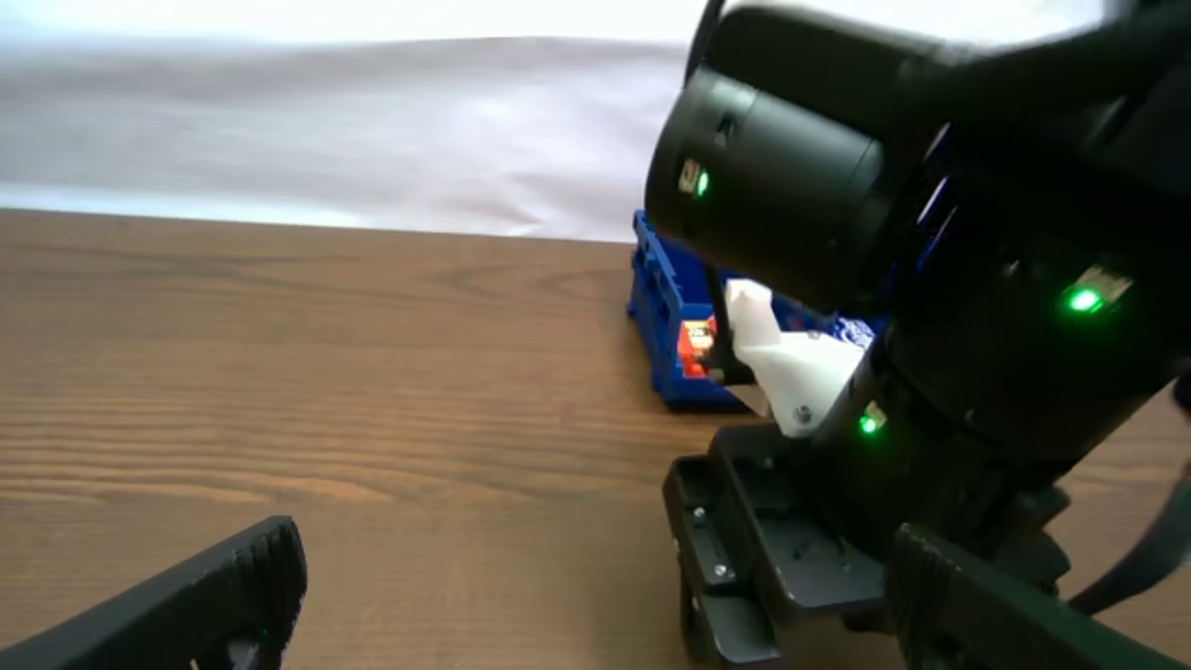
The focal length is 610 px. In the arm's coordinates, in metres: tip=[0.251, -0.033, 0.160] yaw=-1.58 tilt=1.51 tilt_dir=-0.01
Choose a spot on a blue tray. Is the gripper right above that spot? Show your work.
Blue tray: at (661, 317)
Going straight down, the gripper lands: below the picture
Gap right in the picture ~ 0.045 m
Gap up in the picture ~ 0.288 m
Picture right, in the arm's axes = (cos(yaw), sin(yaw)) = (cos(-1.58), sin(-1.58)) = (-0.009, -1.000)
Picture up, in the arm's axes = (-sin(yaw), cos(yaw)) = (1.000, -0.009)
Move = gap right * picture right + gap up * picture up = 0.045 * (-0.009, -1.000) + 0.288 * (1.000, -0.009) = (0.288, -0.048) m
Goal = tip + move = (0.251, -0.033) + (0.288, -0.048) = (0.539, -0.081) m
Length of the move = sqrt(0.288**2 + (-0.048)**2) = 0.292 m
Lined up (within 0.02 m)? 0.292 >= 0.02, so no
